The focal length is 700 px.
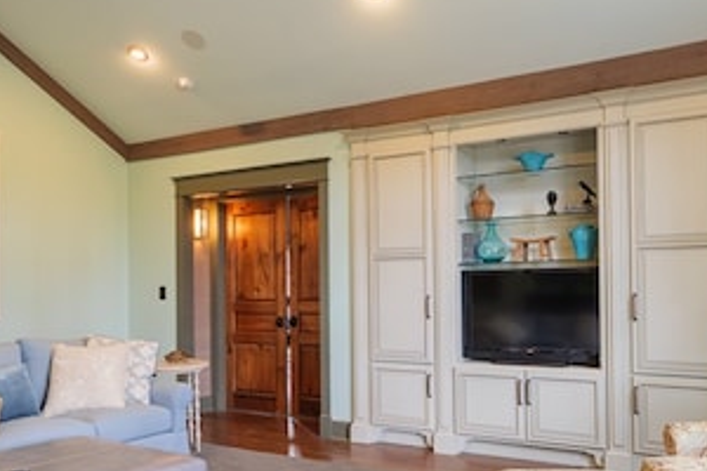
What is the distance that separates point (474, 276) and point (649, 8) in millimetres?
2027

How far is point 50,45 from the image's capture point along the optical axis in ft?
18.4

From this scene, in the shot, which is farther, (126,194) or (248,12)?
(126,194)

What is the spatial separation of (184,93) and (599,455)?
4.16m

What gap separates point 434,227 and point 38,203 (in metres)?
3.35

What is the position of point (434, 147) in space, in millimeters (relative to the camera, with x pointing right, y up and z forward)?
(576, 630, 5196)

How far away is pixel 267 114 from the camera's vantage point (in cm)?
588

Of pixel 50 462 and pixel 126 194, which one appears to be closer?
pixel 50 462

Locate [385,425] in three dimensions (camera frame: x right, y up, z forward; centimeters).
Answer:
(23, -145, 528)

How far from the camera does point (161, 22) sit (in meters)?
5.10

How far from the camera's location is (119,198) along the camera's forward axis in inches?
264

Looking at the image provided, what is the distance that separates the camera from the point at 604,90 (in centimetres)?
463

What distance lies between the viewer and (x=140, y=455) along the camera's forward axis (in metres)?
3.18

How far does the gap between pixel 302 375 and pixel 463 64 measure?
3.17 meters

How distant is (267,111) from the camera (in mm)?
5856

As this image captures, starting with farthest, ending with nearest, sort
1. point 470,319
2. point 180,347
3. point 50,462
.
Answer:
point 180,347 > point 470,319 > point 50,462

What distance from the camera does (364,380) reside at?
212 inches

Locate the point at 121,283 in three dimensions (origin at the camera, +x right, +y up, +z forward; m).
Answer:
(-2.26, -0.48, 6.67)

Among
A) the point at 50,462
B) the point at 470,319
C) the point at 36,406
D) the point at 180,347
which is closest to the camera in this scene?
the point at 50,462

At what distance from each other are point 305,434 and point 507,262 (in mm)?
2145

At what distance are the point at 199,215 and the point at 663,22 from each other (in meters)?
4.18

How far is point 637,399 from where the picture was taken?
4430 millimetres

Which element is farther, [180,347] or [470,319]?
[180,347]
